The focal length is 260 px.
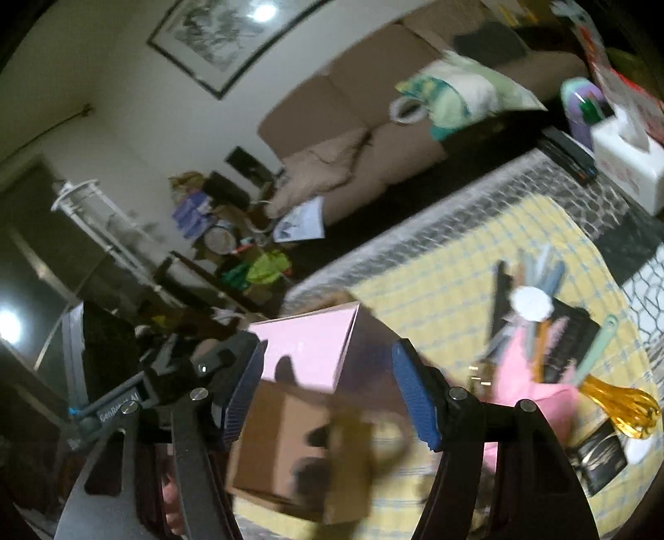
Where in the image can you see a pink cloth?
(555,410)

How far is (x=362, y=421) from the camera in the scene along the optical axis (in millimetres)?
303

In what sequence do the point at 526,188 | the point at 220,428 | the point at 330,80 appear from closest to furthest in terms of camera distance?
the point at 220,428 < the point at 526,188 < the point at 330,80

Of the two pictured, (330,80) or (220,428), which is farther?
(330,80)

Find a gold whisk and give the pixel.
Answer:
(623, 407)

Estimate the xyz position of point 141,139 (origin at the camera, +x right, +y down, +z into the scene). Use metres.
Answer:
(-1.599, -1.177, 1.548)

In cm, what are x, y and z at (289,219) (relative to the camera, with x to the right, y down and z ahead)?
(-17.8, -26.9, 120.9)

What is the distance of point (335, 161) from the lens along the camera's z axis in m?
1.052

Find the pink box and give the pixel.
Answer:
(307, 349)

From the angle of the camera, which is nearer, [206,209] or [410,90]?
[410,90]

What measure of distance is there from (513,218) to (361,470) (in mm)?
469

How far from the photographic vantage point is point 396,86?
3.580ft

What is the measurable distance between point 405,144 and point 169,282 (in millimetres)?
1624

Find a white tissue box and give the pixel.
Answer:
[623, 166]

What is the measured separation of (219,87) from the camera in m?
1.333

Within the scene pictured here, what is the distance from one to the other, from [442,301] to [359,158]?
3.071 ft

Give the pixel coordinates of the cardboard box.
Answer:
(299, 457)

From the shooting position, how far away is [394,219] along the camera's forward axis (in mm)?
1080

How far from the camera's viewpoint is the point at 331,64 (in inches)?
44.25

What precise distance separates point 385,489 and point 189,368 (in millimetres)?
307

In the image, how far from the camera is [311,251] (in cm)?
126.2

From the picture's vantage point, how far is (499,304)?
292mm
